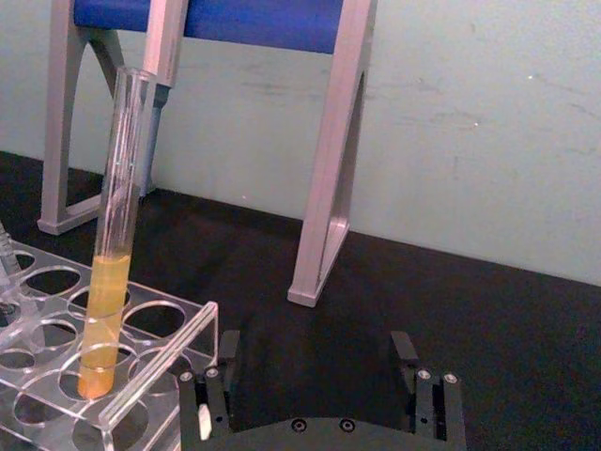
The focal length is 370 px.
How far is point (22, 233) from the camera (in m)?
0.380
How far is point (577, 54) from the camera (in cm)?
34.8
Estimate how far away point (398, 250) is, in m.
0.440
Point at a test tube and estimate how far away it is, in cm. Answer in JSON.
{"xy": [136, 84], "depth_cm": 16.6}
